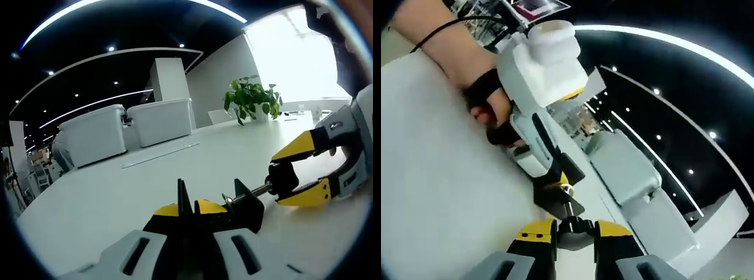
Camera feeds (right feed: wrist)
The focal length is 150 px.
How far off is the knob at column 570, row 227 from whoever took this picture?
9.7 cm
How far off is the spot at column 569, row 223 from whoever took this picture?
10.1 cm
How far off is the spot at column 585, row 200 from whoever took this picture?
30.8 cm
How far off is the fixture at column 569, row 206 from whoever took this picture?
13.3 cm
How far off is the spot at column 592, row 24 from whoever took this picture?
271.6 cm
How far off is the spot at column 545, row 136 from whoever took this picture?
17.8 cm
What is the distance between the knob at column 570, row 227 and the fixture at column 569, row 206, measured point to point?
3.6 cm
